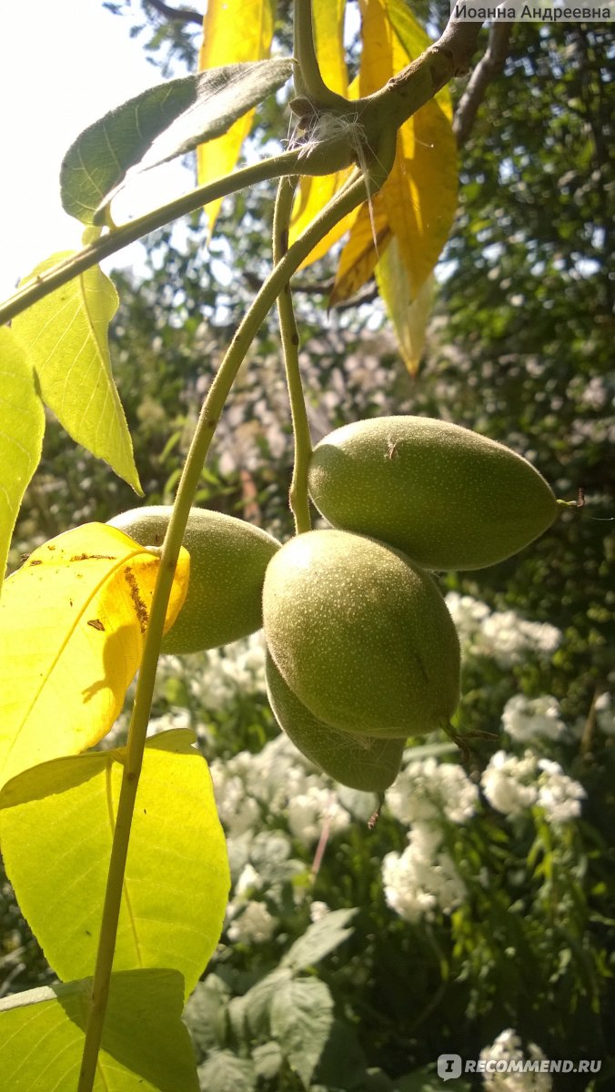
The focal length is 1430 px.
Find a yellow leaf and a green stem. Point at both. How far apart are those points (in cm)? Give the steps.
Yellow leaf: at (422, 191), depth: about 35.9 cm
Green stem: at (293, 362), depth: about 31.6 cm
Gap in the image plane: about 5.8 cm
Depth gap = 35.9 - 31.6 = 4.3 cm
Distance = sqrt(gap in the image plane^2 + depth gap^2) = sqrt(5.8^2 + 4.3^2) = 7.2 cm
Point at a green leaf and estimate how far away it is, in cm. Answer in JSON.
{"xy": [80, 365], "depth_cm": 30.2}
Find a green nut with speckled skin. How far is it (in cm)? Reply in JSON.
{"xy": [429, 491], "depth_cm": 29.8}
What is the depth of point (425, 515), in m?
0.298
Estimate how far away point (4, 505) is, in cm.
25.8
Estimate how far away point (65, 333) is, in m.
0.298
